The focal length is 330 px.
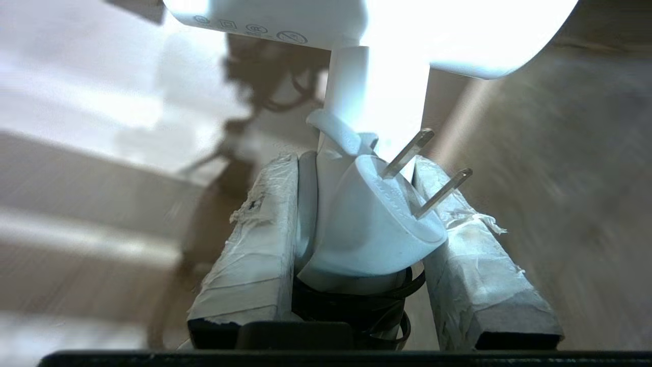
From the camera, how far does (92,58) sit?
26.8 centimetres

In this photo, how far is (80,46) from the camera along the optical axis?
263 millimetres

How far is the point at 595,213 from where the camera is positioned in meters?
0.202

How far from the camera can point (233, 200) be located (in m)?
0.351

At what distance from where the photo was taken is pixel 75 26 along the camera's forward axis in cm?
25.6

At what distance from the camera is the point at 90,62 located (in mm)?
269

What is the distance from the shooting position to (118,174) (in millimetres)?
312

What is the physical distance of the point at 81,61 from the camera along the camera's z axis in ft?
0.879

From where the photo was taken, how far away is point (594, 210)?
20.3 cm
